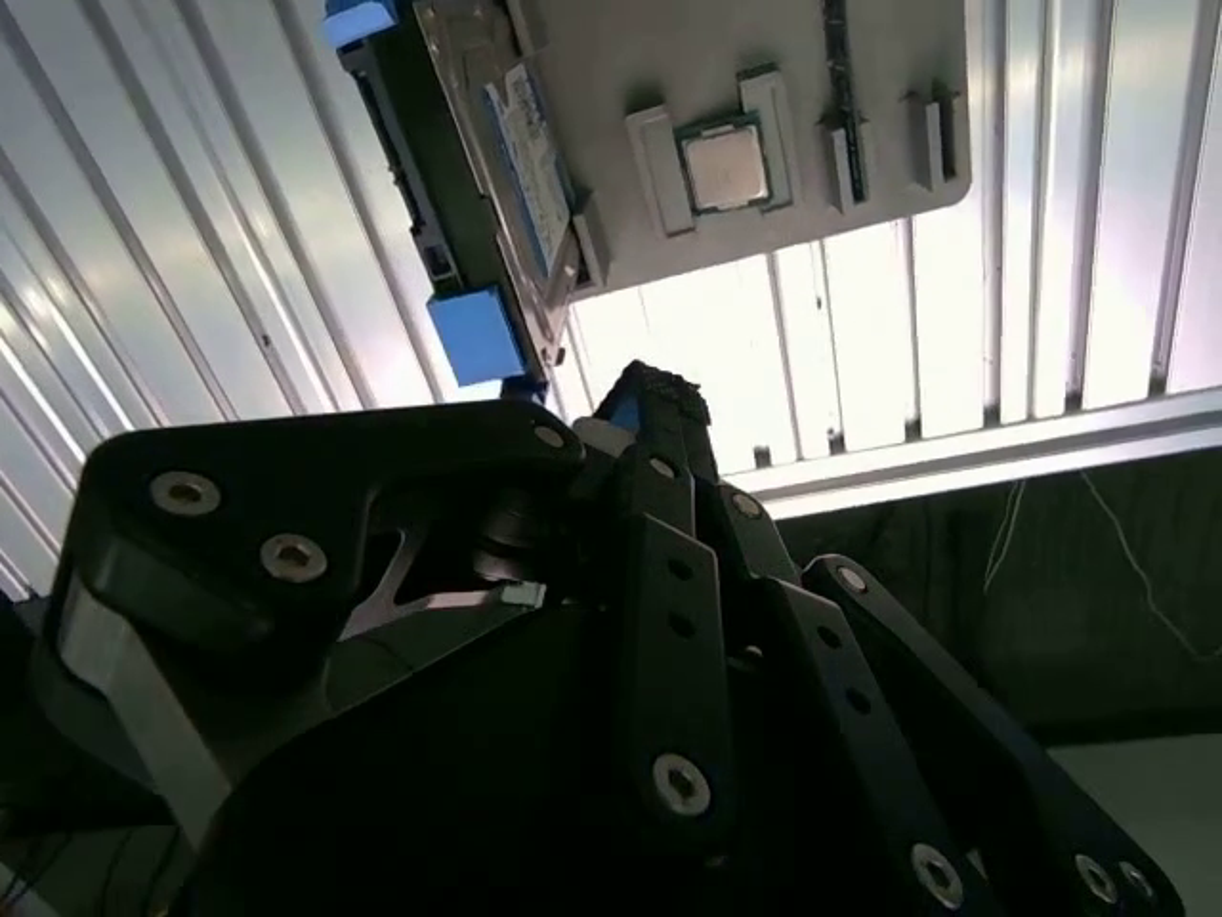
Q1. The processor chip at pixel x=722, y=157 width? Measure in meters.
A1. About 0.032 m

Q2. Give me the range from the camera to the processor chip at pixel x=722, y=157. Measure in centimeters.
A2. About 31.6 cm

